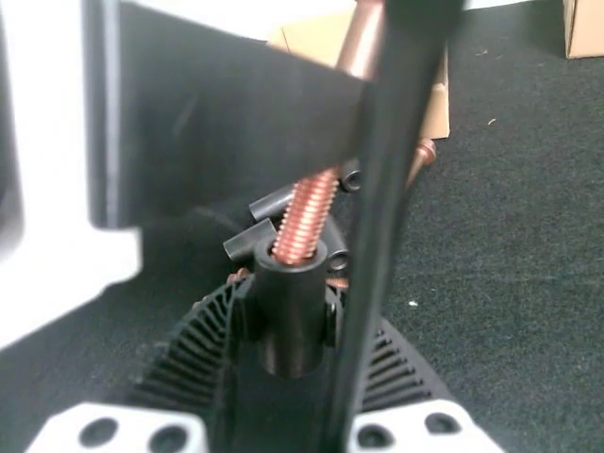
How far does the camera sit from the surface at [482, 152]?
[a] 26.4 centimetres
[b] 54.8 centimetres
[a] 26.4 centimetres
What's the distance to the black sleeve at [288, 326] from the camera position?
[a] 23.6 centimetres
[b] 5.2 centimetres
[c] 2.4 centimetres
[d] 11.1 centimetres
[d] 11.1 centimetres
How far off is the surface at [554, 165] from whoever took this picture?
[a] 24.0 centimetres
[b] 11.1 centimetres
[a] 24.0 centimetres
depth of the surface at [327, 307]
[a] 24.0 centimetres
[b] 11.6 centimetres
[b] 11.6 centimetres
